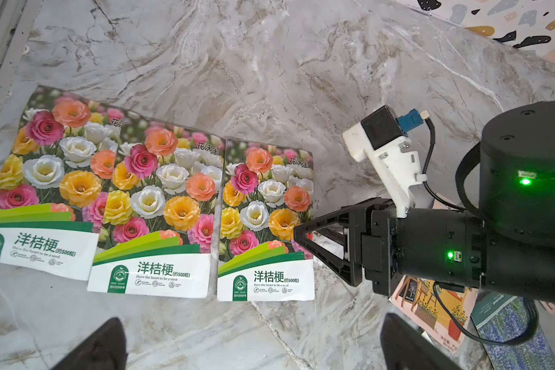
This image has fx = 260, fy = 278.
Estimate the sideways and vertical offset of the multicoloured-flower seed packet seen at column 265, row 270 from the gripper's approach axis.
right: 12 millimetres; down: 127 millimetres
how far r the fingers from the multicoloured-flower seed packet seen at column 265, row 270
203 millimetres
